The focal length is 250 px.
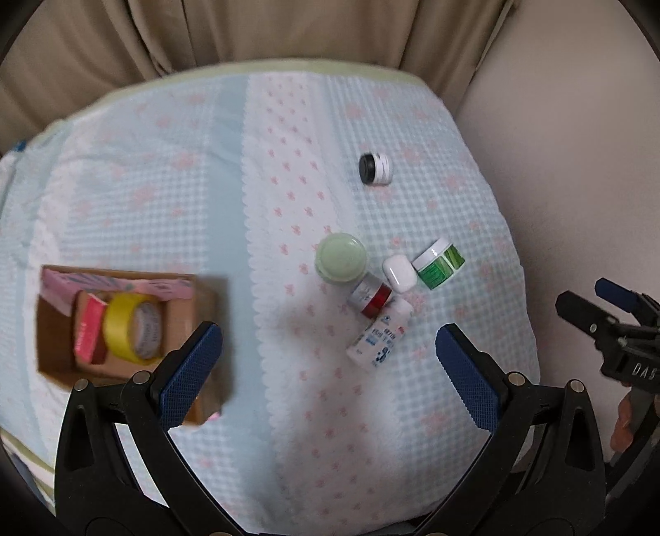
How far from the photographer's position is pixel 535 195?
46.0 cm

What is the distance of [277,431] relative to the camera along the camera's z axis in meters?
0.262

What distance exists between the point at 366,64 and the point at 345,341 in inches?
28.28

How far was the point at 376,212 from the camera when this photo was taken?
0.397m

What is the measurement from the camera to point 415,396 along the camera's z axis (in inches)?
11.67

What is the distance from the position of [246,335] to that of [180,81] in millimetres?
663

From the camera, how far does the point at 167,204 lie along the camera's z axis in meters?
0.354

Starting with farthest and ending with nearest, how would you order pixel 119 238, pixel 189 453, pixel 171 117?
1. pixel 171 117
2. pixel 119 238
3. pixel 189 453

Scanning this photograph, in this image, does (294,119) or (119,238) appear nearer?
(119,238)

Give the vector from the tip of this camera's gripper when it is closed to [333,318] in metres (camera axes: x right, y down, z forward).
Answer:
(0.003, 0.048, 0.199)

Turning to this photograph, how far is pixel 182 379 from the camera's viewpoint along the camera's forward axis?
7.2 centimetres

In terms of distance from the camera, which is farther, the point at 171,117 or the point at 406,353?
the point at 171,117

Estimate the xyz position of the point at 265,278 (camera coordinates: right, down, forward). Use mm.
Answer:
(-89, 31, 336)

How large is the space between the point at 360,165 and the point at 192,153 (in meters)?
0.306

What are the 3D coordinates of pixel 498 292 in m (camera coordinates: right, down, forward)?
(0.288, 0.064, 0.372)

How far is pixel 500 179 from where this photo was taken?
0.572 metres

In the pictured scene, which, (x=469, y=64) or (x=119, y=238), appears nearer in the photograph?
(x=119, y=238)

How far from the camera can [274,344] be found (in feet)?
1.005

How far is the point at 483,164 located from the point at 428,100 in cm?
25.1

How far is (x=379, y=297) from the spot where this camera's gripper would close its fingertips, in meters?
0.186

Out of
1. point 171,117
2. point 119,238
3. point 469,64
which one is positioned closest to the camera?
point 119,238

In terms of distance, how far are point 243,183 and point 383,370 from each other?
349 mm

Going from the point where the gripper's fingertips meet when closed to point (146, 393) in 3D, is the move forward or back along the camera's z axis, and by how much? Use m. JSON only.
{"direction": "back", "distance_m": 0.074}

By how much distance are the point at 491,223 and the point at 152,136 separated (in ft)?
2.363

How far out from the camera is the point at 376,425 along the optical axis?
0.277 m

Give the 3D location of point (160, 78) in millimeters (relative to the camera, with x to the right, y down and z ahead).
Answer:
(-497, -516, 480)

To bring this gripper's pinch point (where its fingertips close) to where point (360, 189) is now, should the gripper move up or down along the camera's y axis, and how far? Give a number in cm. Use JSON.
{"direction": "up", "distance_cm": 14.3}
